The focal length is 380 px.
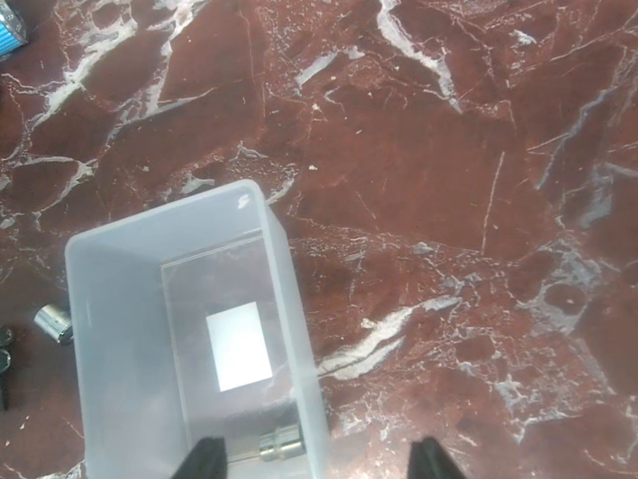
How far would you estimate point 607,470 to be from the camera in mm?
207

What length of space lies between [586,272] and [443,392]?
0.104 metres

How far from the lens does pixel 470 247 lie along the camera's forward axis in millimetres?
235

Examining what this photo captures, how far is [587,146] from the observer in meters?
0.231

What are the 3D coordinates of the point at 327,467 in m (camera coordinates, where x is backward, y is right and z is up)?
(-0.230, 0.005, -0.126)

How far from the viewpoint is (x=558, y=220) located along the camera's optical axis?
229 millimetres

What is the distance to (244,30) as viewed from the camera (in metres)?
0.283

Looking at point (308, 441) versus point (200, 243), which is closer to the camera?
point (308, 441)

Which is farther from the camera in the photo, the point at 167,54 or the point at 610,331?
the point at 167,54

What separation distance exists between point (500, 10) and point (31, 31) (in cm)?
36.6

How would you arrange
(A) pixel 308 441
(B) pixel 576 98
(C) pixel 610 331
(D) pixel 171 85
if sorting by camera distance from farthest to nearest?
(D) pixel 171 85 → (B) pixel 576 98 → (C) pixel 610 331 → (A) pixel 308 441

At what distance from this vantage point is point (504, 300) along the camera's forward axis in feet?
0.746

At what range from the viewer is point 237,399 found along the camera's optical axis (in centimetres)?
24.3

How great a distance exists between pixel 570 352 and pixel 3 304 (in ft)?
1.263

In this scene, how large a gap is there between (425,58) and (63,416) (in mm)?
336

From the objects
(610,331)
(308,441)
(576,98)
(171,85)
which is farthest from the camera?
(171,85)

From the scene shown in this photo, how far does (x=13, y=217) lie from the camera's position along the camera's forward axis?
0.296 meters

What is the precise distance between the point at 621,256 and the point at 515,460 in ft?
0.399

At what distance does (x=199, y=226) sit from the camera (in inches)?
8.84

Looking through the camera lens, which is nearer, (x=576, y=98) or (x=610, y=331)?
(x=610, y=331)

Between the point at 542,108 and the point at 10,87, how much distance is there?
403mm

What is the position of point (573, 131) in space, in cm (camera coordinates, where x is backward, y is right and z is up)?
(-23.4, 15.3, 6.0)

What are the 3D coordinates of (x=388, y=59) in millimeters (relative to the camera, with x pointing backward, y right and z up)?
(-261, 46, 114)
